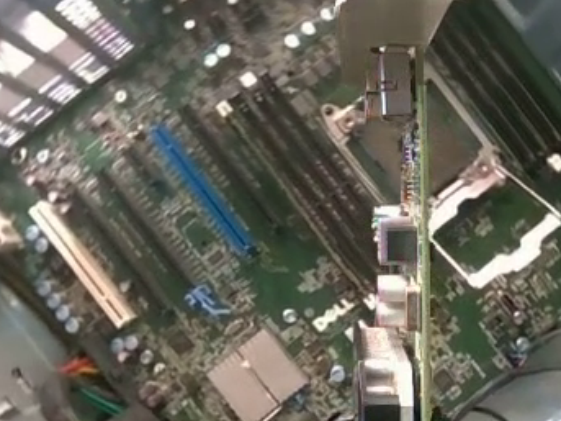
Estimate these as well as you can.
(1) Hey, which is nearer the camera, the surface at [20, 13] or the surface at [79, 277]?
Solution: the surface at [20, 13]
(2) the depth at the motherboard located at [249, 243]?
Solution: approximately 38.2 cm
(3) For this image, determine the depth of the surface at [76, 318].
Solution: approximately 39.1 cm
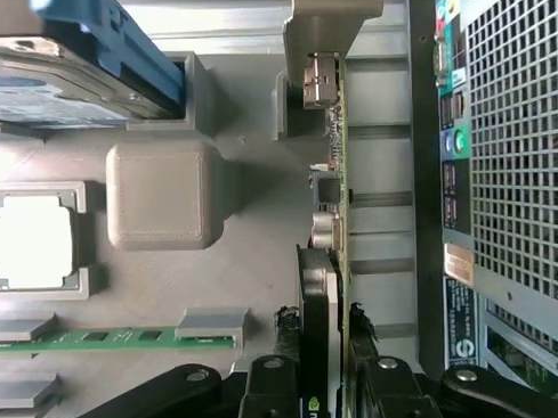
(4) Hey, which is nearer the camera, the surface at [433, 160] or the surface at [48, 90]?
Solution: the surface at [48, 90]
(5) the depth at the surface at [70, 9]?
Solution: approximately 10.5 cm
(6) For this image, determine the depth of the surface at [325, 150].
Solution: approximately 26.0 cm
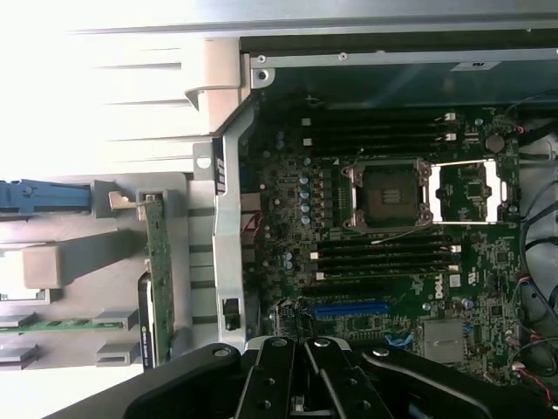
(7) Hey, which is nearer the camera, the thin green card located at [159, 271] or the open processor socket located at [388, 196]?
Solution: the thin green card
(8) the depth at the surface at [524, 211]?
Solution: approximately 36.9 cm
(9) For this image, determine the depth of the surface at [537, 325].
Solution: approximately 37.4 cm
